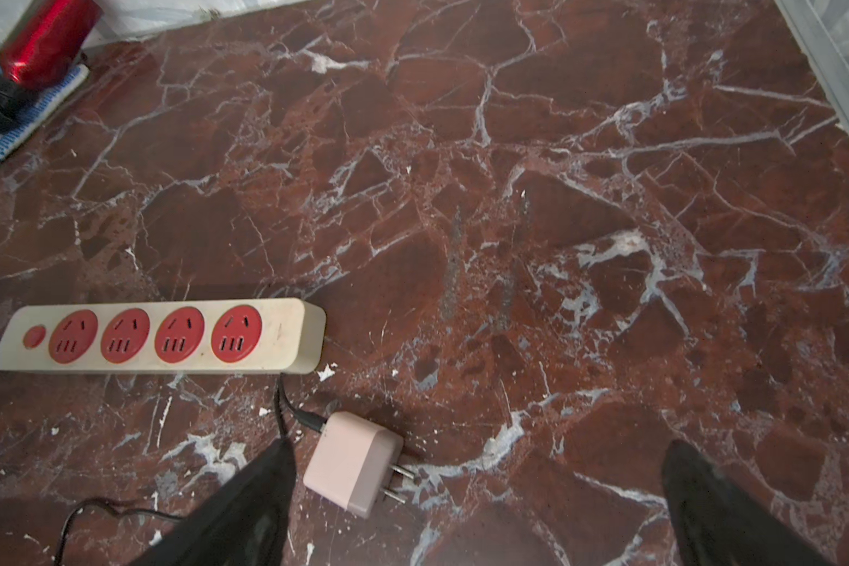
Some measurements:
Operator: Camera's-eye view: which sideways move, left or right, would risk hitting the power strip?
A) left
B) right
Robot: A
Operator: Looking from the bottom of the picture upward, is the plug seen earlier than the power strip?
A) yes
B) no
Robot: A
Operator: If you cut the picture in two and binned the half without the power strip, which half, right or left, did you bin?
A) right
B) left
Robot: A
